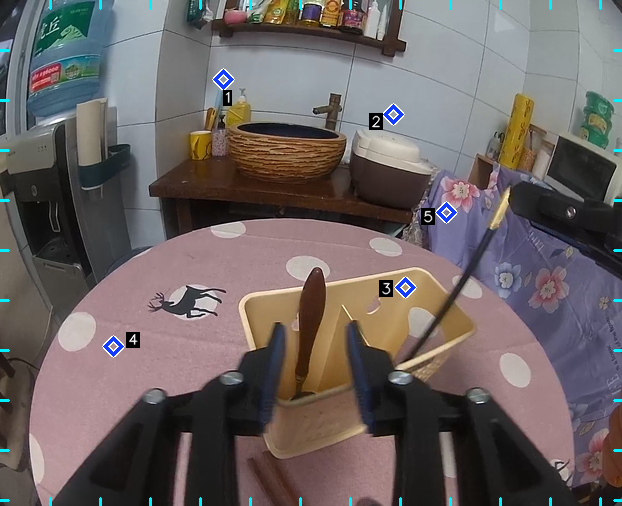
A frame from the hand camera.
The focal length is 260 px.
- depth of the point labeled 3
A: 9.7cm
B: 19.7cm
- B
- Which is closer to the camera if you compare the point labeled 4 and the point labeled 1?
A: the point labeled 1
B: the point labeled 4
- B
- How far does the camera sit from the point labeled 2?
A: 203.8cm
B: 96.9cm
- B
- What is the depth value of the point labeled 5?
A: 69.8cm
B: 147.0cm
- A
